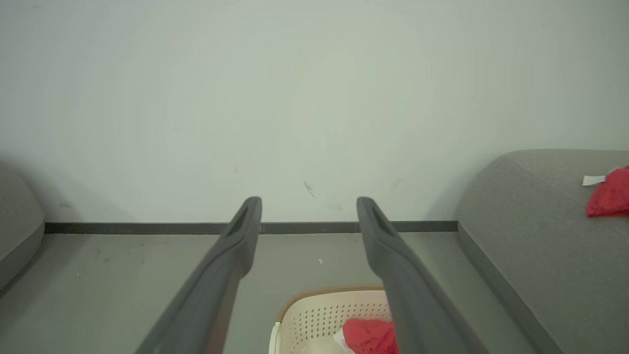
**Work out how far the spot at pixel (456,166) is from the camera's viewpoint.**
about 68.6 cm

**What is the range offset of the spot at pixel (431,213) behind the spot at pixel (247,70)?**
about 25.8 cm

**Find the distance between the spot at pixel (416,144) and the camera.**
about 64.3 cm

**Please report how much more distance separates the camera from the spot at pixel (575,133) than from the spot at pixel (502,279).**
about 9.7 cm

